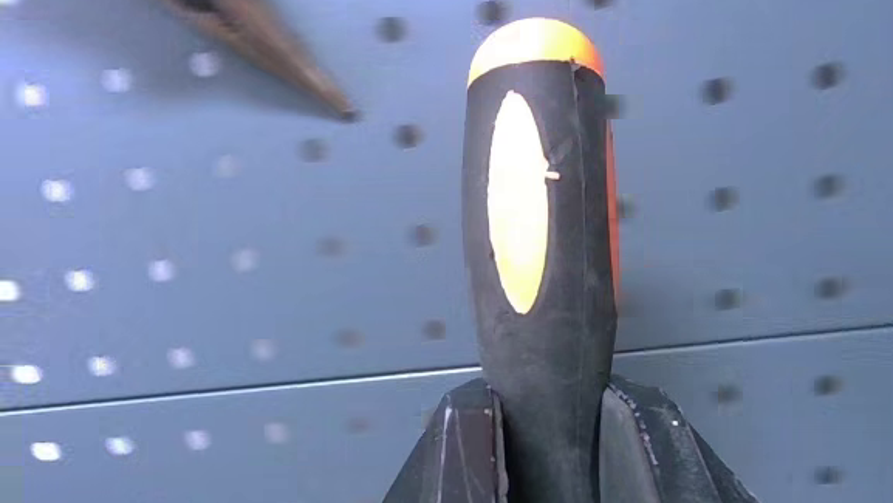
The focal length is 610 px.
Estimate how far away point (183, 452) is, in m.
0.179
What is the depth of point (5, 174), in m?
0.168
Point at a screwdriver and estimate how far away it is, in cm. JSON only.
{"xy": [534, 280], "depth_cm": 8.6}
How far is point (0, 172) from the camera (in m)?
0.168
